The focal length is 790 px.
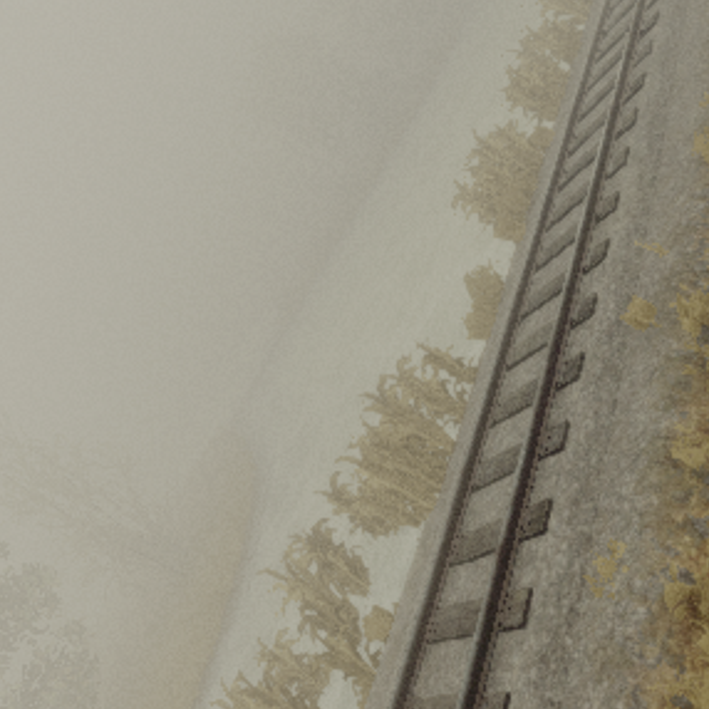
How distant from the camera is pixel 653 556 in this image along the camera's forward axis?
7.89 meters

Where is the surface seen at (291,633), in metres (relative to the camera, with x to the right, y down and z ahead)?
(-1.51, 5.81, 18.89)

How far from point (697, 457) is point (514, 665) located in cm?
264

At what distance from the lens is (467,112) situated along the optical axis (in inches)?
1377

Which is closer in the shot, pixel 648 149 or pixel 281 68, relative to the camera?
pixel 648 149

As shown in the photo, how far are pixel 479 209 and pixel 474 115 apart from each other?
1578 cm

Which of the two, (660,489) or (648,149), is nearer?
(660,489)

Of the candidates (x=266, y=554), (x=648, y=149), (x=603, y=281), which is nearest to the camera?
(x=603, y=281)

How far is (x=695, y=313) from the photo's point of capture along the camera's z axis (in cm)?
885

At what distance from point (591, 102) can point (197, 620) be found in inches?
773

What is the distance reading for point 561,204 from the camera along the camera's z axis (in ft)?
45.4

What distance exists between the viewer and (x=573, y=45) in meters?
19.6

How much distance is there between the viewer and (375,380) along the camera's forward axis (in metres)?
23.9

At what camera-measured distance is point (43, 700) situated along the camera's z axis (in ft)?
88.8

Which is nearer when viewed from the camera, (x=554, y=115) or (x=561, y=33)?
(x=554, y=115)

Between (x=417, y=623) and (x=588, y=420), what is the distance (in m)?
3.15

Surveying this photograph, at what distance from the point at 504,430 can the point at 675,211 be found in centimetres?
361

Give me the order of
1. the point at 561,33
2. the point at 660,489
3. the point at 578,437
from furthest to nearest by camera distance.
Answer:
the point at 561,33
the point at 578,437
the point at 660,489

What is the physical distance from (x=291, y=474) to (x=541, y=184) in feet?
47.1

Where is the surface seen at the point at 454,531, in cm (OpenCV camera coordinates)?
(120, 212, 1111)

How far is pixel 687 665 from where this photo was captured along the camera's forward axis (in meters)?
7.19

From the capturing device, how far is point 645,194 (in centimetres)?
1138
